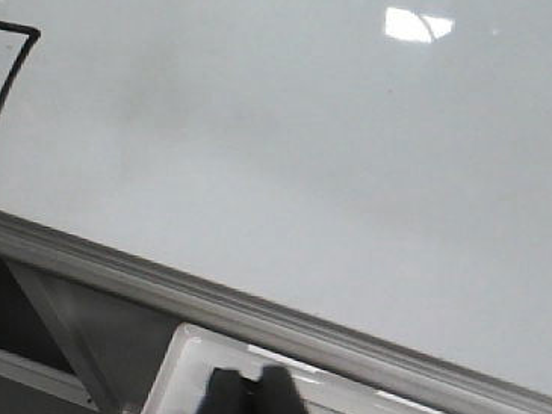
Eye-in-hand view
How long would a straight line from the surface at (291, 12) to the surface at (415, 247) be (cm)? About 9.4 cm
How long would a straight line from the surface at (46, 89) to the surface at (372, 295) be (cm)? About 15.0 cm
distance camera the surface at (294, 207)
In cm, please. About 27.8 cm
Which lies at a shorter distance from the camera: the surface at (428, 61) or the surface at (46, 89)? The surface at (428, 61)
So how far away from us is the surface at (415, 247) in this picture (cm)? About 27.0 cm
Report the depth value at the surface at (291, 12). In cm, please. About 25.7 cm
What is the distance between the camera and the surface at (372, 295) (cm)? About 28.0 cm
